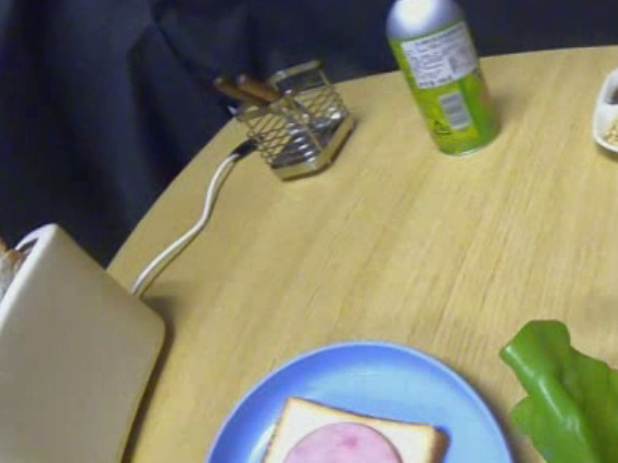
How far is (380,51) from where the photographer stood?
0.88m

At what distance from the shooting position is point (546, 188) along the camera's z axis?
0.37 metres

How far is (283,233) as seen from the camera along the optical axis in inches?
20.21

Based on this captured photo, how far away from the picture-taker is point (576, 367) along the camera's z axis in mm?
141

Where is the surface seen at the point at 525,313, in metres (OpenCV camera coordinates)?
(0.130, 0.057, 0.290)

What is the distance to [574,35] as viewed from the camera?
60.2cm

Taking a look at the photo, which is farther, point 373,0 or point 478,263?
point 373,0

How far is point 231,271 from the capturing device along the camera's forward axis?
51.6cm

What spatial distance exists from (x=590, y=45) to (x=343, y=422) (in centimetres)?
63.0

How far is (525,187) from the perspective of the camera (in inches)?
14.97

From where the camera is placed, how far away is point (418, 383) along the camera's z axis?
27.4cm

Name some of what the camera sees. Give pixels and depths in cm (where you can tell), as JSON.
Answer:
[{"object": "green-labelled metal bottle", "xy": [438, 65], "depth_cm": 39.6}, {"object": "wire basket", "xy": [293, 122]}, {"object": "blue plate", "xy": [471, 425], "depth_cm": 23.6}, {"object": "leafy greens", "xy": [595, 414]}, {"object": "cream toaster", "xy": [57, 389]}]

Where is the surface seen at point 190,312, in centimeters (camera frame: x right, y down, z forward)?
(-12.3, 8.1, 50.6)

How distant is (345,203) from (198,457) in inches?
11.19

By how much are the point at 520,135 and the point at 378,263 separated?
18.9cm

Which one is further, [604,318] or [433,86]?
[433,86]

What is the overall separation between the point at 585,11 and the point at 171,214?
0.63 meters

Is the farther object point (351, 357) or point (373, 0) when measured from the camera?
point (373, 0)
